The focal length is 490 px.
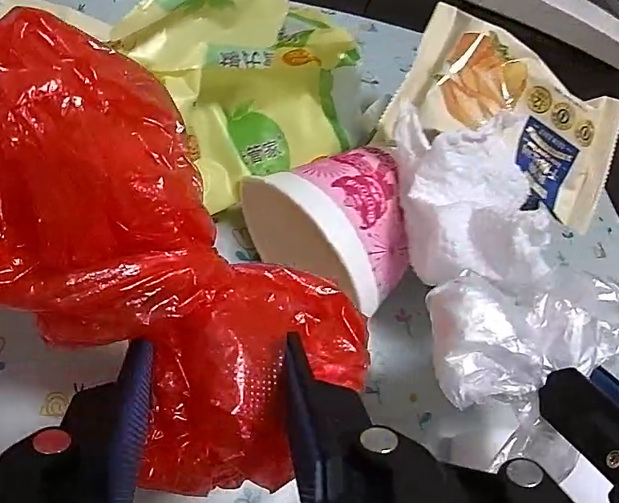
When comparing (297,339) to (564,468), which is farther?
(564,468)

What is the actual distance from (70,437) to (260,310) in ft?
0.189

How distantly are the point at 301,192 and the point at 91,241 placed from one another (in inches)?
4.77

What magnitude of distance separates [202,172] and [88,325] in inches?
5.34

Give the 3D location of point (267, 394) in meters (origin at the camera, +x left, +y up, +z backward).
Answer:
(0.009, -0.032, -0.109)

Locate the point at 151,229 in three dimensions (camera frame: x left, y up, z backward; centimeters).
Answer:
(3.6, 0.5, -10.9)

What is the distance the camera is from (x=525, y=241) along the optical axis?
0.183 metres

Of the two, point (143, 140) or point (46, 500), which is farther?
point (143, 140)

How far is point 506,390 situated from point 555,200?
0.161m

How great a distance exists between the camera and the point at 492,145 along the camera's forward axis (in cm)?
24.5

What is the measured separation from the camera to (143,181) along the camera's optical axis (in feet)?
0.351

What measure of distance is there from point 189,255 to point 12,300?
4.3 centimetres

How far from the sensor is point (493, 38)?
0.260m

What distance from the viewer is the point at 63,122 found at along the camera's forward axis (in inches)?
3.86

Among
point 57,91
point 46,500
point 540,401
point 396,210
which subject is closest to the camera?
point 46,500

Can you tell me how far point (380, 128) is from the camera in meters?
0.270

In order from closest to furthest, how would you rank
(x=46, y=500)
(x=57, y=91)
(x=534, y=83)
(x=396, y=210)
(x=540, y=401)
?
(x=46, y=500) → (x=57, y=91) → (x=540, y=401) → (x=396, y=210) → (x=534, y=83)

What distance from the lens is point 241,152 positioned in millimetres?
253

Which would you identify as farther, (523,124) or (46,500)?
(523,124)

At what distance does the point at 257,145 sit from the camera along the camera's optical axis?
0.261 m

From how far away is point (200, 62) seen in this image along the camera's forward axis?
200 mm

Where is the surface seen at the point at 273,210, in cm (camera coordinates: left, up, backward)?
(1.6, 1.8, -21.8)

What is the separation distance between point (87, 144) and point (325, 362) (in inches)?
3.09
